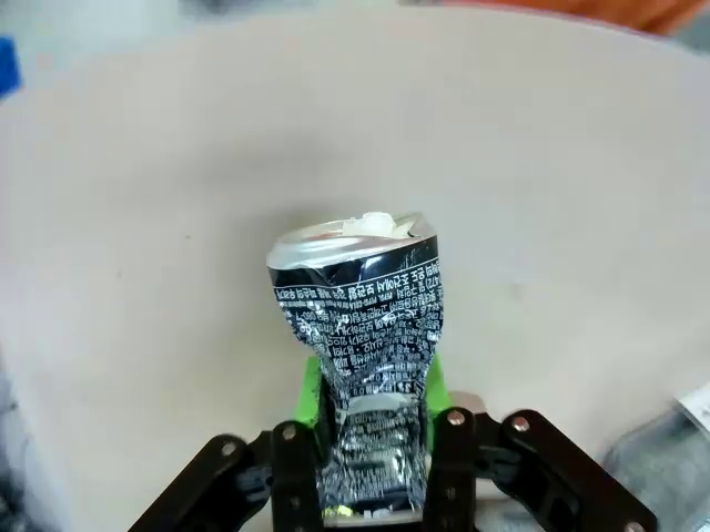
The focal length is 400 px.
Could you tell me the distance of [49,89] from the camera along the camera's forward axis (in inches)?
7.77

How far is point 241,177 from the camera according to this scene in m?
0.223

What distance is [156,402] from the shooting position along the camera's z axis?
236 mm

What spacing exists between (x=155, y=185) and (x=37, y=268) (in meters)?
0.112

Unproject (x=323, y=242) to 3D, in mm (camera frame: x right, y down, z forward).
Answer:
(-10, -9, 115)

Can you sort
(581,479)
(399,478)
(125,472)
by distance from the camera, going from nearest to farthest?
(581,479) < (399,478) < (125,472)

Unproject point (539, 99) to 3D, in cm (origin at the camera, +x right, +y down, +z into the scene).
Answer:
(12.4, -11.8, 23.4)

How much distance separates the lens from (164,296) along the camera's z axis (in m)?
0.228

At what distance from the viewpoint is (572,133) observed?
9.44 inches

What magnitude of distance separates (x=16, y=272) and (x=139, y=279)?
4.36 inches

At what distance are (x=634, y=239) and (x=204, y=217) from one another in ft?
1.010

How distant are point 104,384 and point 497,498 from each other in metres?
0.307

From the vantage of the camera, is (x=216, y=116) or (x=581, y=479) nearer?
(x=581, y=479)

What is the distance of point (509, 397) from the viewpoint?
0.865 feet

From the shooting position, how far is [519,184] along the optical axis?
24.1 centimetres

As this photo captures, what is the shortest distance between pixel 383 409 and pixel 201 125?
189 millimetres

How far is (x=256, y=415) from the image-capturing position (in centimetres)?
24.5

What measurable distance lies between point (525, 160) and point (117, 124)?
26.5cm

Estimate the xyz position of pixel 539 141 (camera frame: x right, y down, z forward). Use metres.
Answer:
(0.122, -0.088, 0.238)

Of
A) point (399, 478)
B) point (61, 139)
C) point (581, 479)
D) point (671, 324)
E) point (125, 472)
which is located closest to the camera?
point (581, 479)

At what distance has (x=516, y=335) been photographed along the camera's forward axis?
25.7cm

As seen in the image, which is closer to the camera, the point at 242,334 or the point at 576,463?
the point at 576,463

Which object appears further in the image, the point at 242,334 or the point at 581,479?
the point at 242,334
